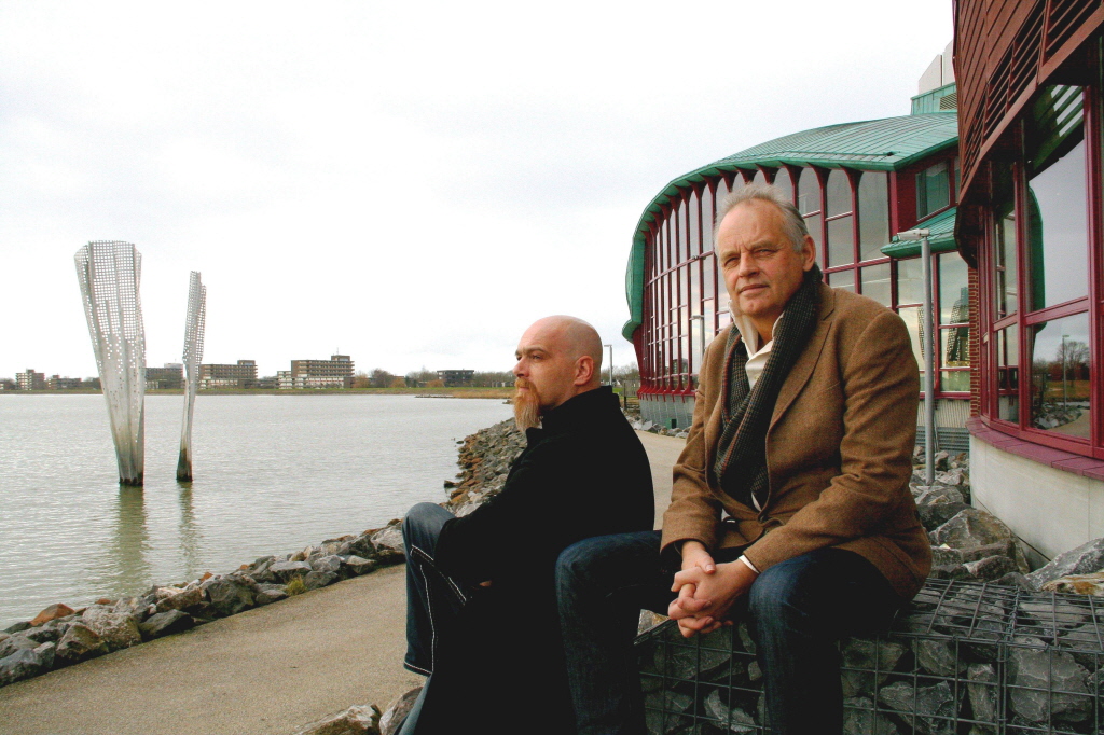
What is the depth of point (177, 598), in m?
5.355
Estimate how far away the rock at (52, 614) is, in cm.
619.1
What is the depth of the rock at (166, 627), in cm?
489.1
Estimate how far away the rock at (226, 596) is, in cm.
555.9
